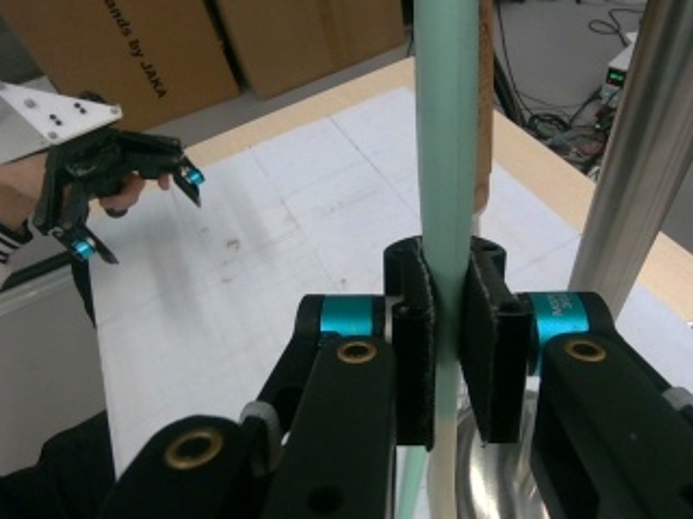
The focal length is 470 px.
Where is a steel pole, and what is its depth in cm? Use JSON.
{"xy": [670, 120], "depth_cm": 9.8}
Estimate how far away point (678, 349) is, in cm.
41.2
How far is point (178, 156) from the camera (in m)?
0.452
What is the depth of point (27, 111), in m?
0.380
